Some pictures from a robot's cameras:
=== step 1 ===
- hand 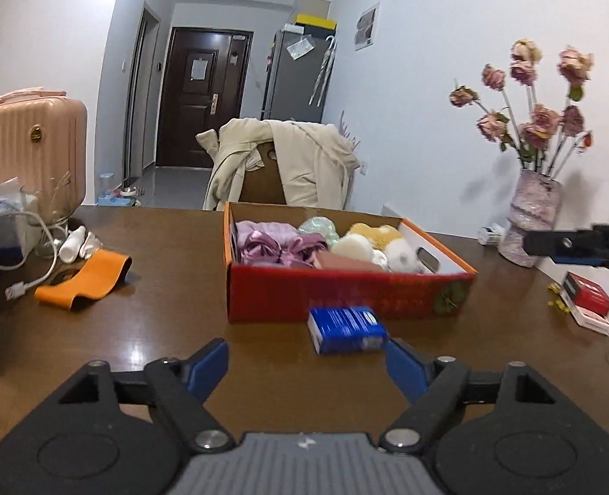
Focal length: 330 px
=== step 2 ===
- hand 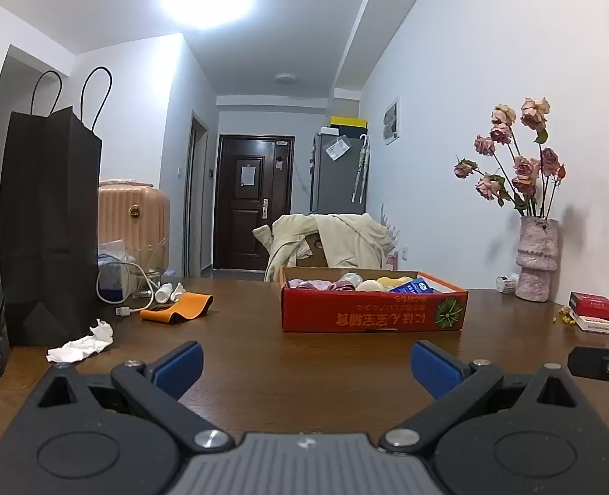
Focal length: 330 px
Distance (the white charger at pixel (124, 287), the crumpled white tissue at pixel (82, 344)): 26.5 centimetres
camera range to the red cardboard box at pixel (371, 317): 50.3 centimetres
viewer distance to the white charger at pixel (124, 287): 58.5 centimetres
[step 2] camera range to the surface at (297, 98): 449.0 centimetres
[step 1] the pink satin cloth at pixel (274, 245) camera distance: 45.1 centimetres
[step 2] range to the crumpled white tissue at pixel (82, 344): 33.5 centimetres
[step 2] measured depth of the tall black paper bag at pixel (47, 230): 32.7 centimetres
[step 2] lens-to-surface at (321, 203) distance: 328.6 centimetres
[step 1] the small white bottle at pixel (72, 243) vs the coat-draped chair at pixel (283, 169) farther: the coat-draped chair
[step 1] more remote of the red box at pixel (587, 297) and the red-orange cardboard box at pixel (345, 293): the red box
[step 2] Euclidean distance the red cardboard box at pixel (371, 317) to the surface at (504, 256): 81.9 centimetres
